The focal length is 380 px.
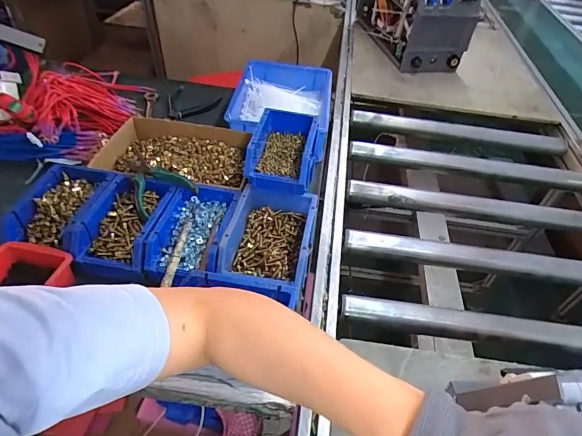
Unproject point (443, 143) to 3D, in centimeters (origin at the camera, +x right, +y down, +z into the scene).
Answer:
(43.6, -21.3, 107.6)

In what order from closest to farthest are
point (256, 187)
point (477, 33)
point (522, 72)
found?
point (256, 187) < point (522, 72) < point (477, 33)

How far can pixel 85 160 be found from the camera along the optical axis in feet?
2.41

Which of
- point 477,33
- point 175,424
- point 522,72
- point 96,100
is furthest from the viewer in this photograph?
point 477,33

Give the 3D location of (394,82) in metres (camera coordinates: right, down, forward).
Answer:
(0.322, -0.419, 1.177)

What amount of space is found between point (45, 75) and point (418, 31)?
95.9 centimetres

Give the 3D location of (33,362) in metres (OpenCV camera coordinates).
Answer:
(-0.149, 0.084, 0.231)

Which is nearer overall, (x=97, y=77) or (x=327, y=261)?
(x=327, y=261)

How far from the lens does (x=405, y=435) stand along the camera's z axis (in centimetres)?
24.3

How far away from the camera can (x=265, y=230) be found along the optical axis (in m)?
0.64

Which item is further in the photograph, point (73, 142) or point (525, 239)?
point (525, 239)

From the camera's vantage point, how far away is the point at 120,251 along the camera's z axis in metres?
0.57

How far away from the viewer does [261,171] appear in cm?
64.7

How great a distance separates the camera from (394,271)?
1.41m

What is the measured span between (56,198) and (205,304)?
0.41 metres

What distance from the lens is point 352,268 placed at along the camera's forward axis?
140.0 centimetres

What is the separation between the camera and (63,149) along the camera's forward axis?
2.435 ft

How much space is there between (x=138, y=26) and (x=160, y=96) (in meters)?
1.39

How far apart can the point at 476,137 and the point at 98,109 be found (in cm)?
94.0

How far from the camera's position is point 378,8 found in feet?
4.12

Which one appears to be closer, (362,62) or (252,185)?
(252,185)

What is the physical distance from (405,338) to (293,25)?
137.9 centimetres

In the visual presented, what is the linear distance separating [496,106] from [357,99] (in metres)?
0.45
